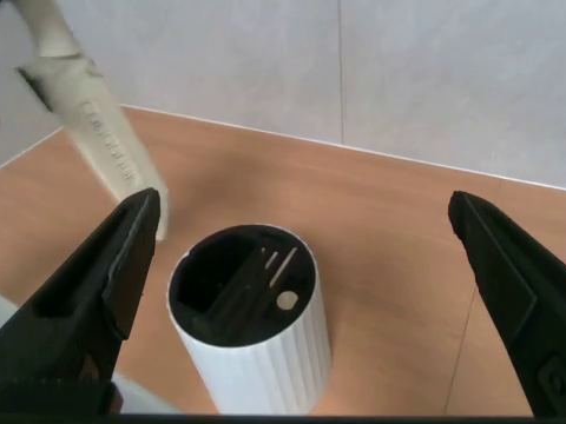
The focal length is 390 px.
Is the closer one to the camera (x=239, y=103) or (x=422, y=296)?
(x=422, y=296)

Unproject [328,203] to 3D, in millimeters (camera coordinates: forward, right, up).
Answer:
(740, 87, 18)

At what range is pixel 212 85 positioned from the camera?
3.039 ft

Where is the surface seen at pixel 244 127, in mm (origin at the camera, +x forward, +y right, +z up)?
(975, -98, 215)

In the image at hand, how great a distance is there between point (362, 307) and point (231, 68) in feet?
1.982

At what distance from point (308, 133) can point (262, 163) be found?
0.131 meters

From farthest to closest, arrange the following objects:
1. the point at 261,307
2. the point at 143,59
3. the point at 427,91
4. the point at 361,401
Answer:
the point at 143,59 → the point at 427,91 → the point at 361,401 → the point at 261,307

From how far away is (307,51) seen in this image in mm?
757

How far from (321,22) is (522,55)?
0.341 metres

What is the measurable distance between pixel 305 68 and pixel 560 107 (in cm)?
45.4

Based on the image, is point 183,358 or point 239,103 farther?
point 239,103

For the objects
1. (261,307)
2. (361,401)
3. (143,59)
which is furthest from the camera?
(143,59)

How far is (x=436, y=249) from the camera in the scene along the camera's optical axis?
2.059 ft

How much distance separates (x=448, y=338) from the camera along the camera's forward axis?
51.4 cm

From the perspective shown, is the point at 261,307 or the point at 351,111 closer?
the point at 261,307

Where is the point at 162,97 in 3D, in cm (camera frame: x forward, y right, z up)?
(103.6, -32.9, 31.3)

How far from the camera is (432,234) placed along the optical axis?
2.140 ft

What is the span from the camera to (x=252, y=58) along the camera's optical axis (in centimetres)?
82.3

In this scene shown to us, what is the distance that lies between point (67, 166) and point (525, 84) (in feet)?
3.320

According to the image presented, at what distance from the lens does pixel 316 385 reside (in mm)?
439

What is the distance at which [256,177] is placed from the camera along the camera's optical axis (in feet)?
2.733

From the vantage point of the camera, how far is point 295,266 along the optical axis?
382 millimetres

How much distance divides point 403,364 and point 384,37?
1.760ft
